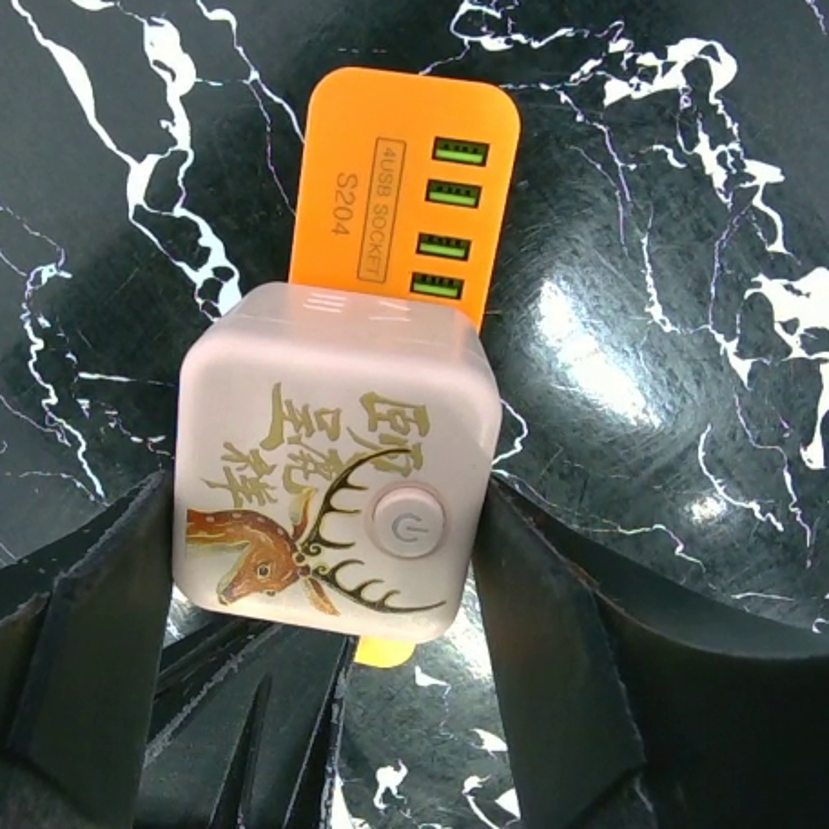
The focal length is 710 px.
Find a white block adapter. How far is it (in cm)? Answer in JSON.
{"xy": [343, 410], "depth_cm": 12.1}
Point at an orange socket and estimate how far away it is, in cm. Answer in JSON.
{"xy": [410, 153], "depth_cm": 16.2}
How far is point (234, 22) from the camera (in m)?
0.189
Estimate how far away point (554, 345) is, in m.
0.202
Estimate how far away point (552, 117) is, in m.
0.184
